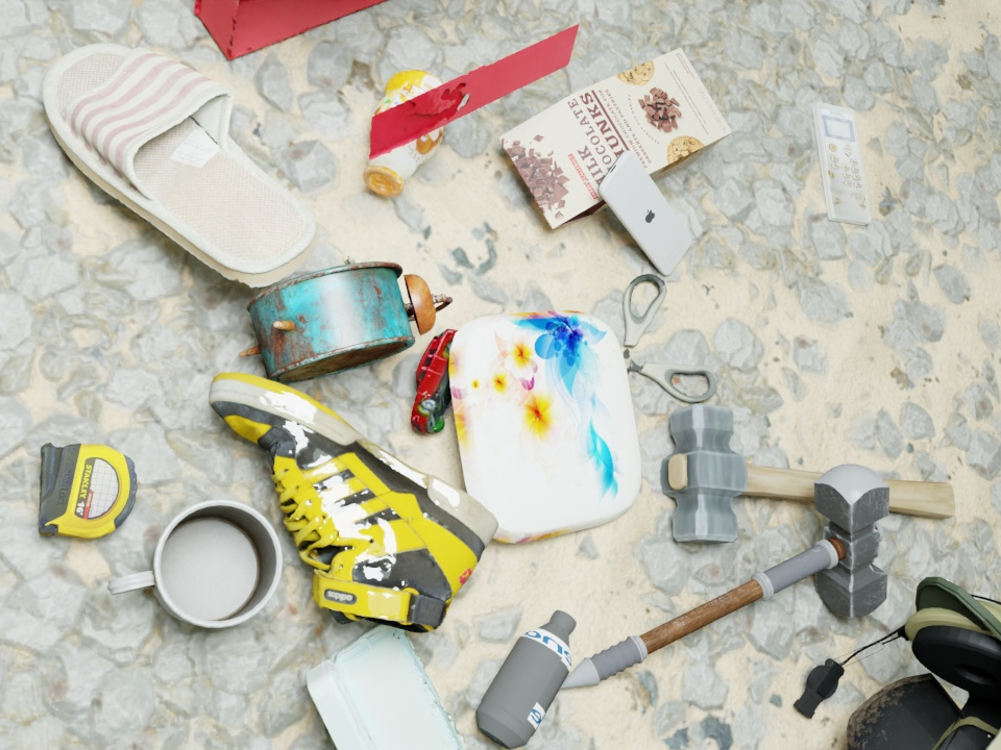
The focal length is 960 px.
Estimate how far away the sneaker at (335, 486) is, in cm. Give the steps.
Edge pixels: (209, 393), (479, 561)
Physical span across the line of sight ≈ 23.0 cm
Span in pixels = sqrt((479 - 209)^2 + (561 - 393)^2) = 318 px
Depth = focal length * physical span / span in pixels = 960 * 23.0 / 318 = 69.4 cm
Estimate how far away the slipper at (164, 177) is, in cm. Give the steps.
Edge pixels: (55, 63), (312, 247)
Physical span across the line of sight ≈ 23.2 cm
Span in pixels = sqrt((312 - 55)^2 + (247 - 63)^2) = 316 px
Depth = focal length * physical span / span in pixels = 960 * 23.2 / 316 = 70.5 cm
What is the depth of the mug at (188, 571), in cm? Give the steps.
Edge pixels: (110, 581), (280, 581)
Physical span across the line of sight ≈ 11.7 cm
Span in pixels = 280 - 110 = 170 px
Depth = focal length * physical span / span in pixels = 960 * 11.7 / 170 = 66.1 cm
